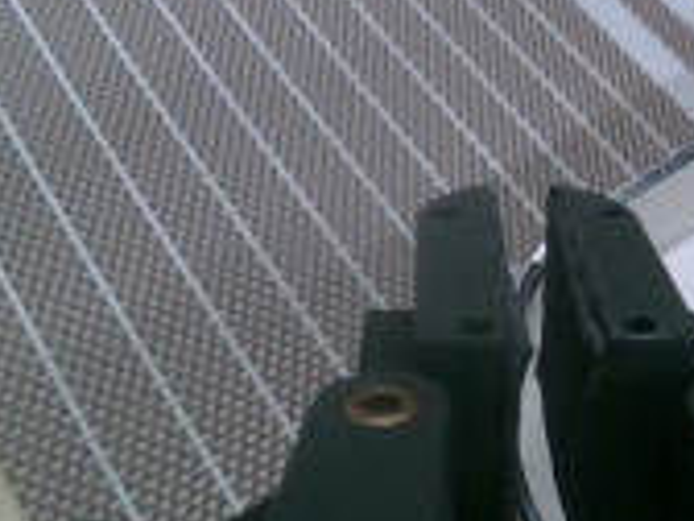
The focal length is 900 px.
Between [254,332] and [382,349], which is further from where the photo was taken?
[254,332]

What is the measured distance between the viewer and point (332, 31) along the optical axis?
0.628 feet

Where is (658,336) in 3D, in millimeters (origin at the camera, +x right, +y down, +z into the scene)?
(26, 6, 73)

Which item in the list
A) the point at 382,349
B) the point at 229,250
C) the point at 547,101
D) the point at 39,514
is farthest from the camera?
the point at 547,101

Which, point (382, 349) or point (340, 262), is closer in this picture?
point (382, 349)

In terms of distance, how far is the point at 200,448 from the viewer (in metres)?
0.141

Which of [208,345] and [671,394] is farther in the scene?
[208,345]

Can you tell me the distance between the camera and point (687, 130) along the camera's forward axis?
19.2 centimetres

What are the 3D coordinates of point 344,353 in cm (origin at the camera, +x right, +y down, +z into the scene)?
(0.0, 1.5, 15.3)

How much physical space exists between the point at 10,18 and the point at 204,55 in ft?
0.125

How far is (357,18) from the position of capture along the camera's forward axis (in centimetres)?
19.5

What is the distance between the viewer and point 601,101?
0.193m

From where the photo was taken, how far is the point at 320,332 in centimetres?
15.4

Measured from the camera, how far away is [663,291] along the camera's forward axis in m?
0.080

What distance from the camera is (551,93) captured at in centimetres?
19.2

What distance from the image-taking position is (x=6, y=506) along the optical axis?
0.134 m

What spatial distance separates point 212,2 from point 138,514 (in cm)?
10.7

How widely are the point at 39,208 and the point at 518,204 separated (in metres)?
0.088

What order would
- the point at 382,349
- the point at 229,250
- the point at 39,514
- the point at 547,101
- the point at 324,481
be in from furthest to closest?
the point at 547,101 → the point at 229,250 → the point at 39,514 → the point at 382,349 → the point at 324,481

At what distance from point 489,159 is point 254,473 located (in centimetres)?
7.8

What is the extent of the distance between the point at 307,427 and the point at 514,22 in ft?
0.504

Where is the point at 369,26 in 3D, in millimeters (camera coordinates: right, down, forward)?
(5, -51, 194)

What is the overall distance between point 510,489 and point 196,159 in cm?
10.8
